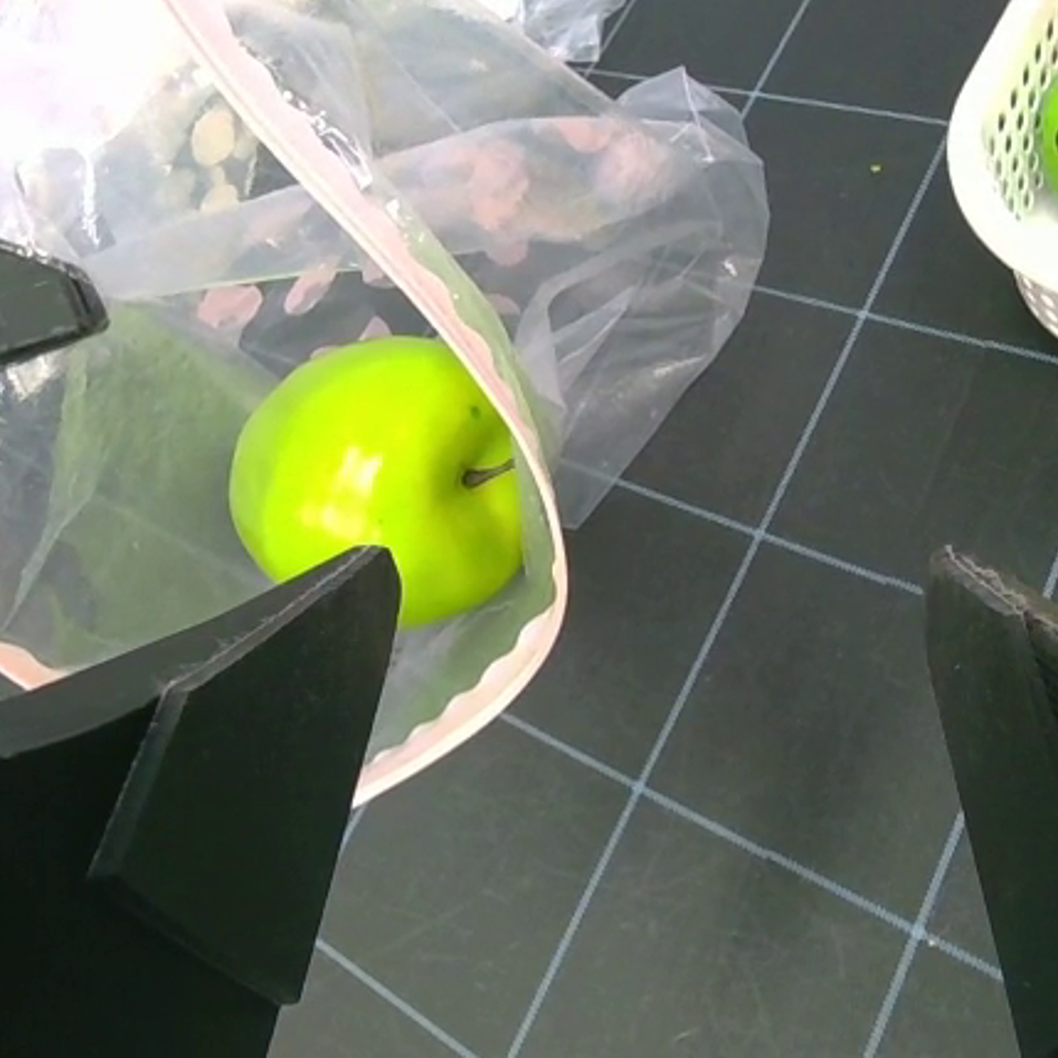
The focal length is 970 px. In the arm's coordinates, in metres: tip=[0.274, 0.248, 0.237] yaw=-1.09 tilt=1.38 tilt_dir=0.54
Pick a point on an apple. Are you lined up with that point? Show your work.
Apple: at (385, 479)
Spot straight below the gripper: (866, 807)
Error right in the picture ~ -0.082 m
Error up in the picture ~ 0.052 m
Picture right, in the arm's axes = (cos(yaw), sin(yaw)) = (cos(-1.09), sin(-1.09)) = (0.462, -0.887)
Picture up, in the arm's axes = (-sin(yaw), cos(yaw)) = (0.887, 0.462)
Move = error right * picture right + error up * picture up = -0.082 * (0.462, -0.887) + 0.052 * (0.887, 0.462) = (0.008, 0.097) m
New position = tip + move = (0.274, 0.248) + (0.008, 0.097) = (0.282, 0.345) m
Distance to move = sqrt(0.008**2 + 0.097**2) = 0.097 m
Lined up (within 0.02 m)? 0.097 >= 0.02, so no
